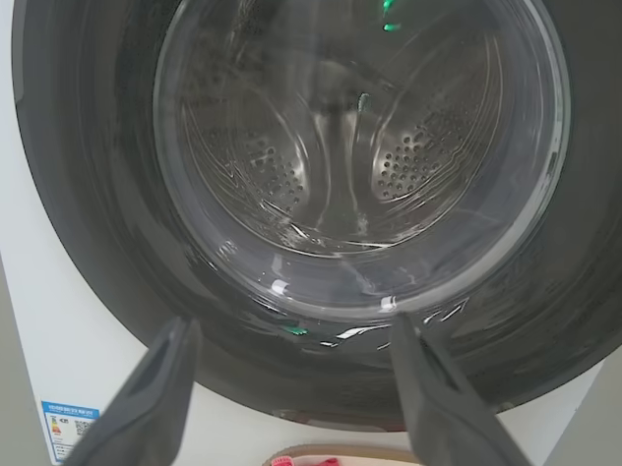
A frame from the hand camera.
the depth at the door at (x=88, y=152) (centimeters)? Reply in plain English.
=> The camera is 38.1 cm from the door at (x=88, y=152).
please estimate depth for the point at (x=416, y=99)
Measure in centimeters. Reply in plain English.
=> Looks like 40.9 cm.
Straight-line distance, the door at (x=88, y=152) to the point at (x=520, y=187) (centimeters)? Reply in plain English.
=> About 35.1 cm.
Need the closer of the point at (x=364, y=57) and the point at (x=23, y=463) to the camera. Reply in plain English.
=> It's the point at (x=364, y=57).
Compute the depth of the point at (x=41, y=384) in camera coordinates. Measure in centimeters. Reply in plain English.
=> The camera is 51.9 cm from the point at (x=41, y=384).
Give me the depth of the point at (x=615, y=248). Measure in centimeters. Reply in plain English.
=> The camera is 37.8 cm from the point at (x=615, y=248).
